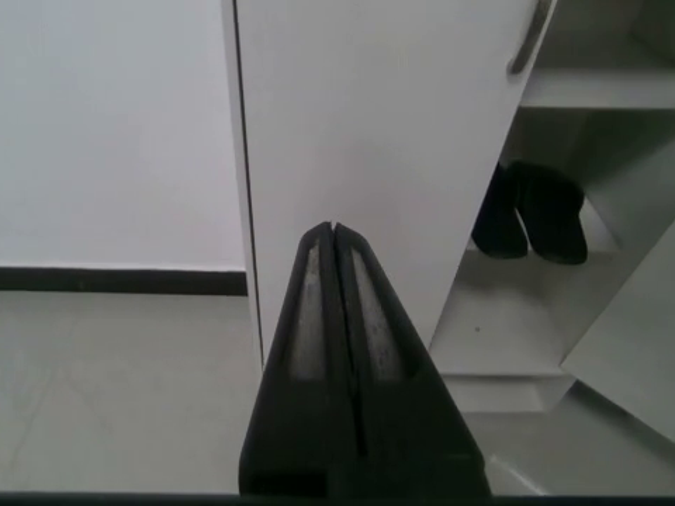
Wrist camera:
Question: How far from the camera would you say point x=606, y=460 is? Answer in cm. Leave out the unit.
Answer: 90.7

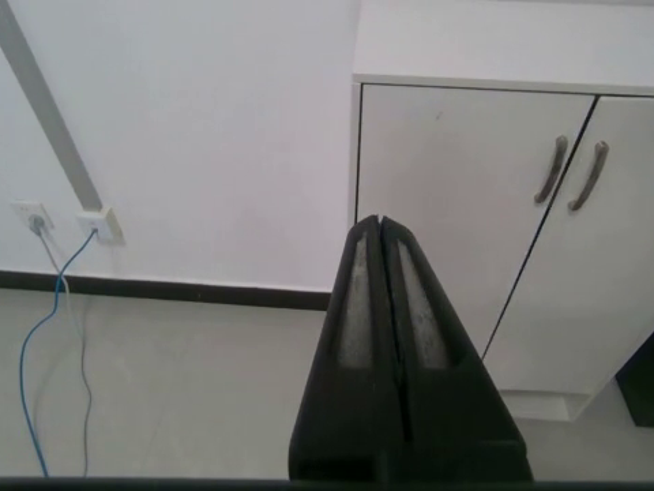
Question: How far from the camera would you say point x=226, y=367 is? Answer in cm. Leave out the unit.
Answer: 118.8

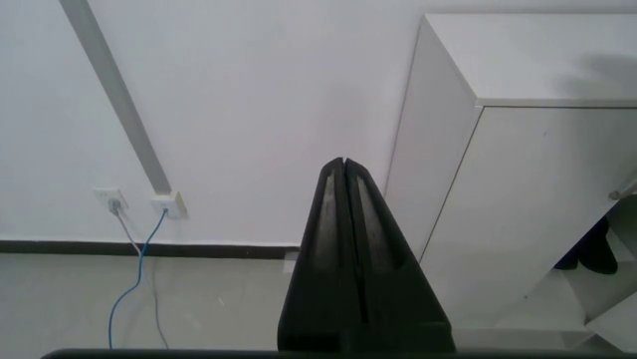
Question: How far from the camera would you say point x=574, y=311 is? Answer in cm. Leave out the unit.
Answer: 90.2

